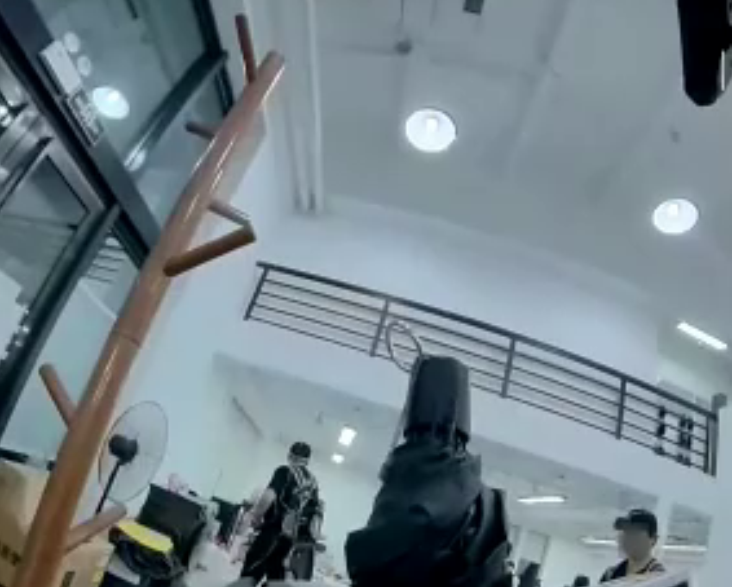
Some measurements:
The point at (197, 50) is how far from the camera? Answer: around 3.08 m
The point at (311, 368) is how far from the camera? Answer: around 3.94 m
The point at (146, 78) is how far from the camera? Answer: around 2.52 m
The point at (601, 296) is how far from the camera? Answer: around 5.03 m
